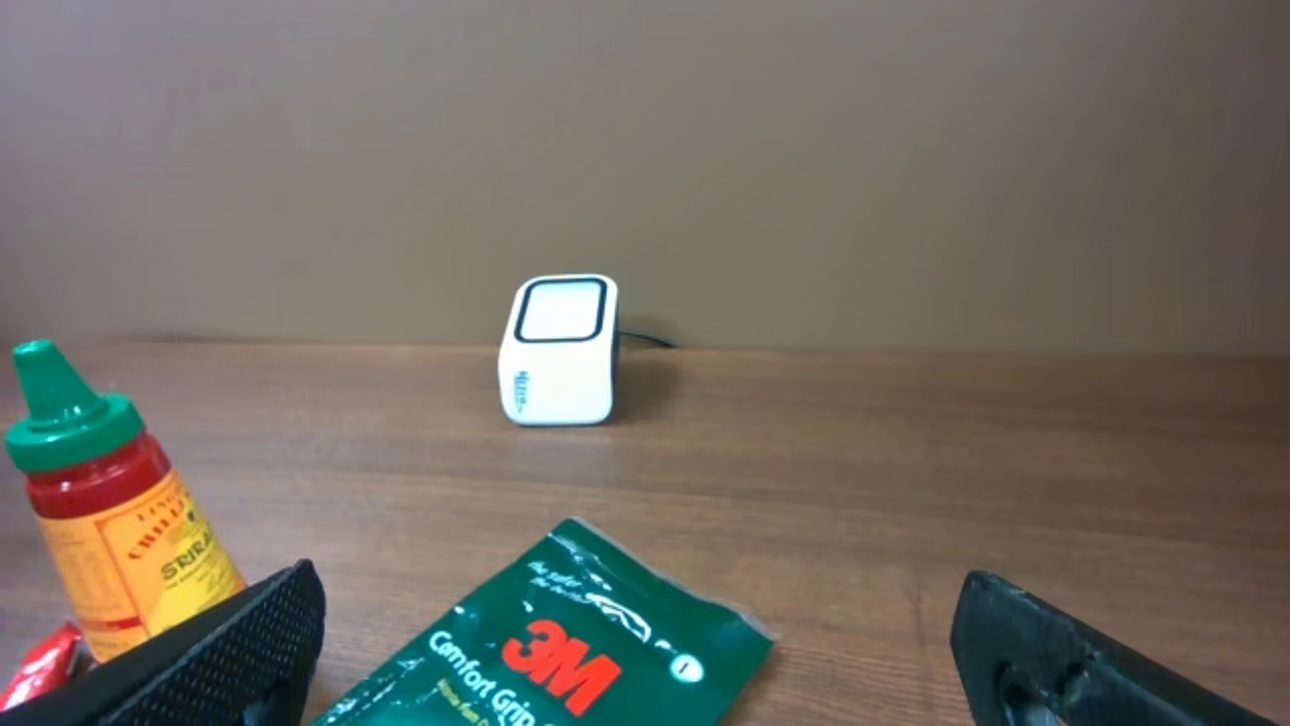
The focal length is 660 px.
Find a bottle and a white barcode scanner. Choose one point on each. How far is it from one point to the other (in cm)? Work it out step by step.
Bottle: pixel (142, 557), depth ≈ 25.6 cm
White barcode scanner: pixel (557, 361), depth ≈ 50.4 cm
Gap across the image ≈ 15.4 cm
Depth gap = 50.4 - 25.6 = 24.8 cm
Total distance = √(gap across the image² + depth gap²) = √(15.4² + 24.8²) = 29.2 cm
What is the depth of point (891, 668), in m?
0.298
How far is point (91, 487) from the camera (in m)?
0.242
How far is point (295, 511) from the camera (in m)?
0.443
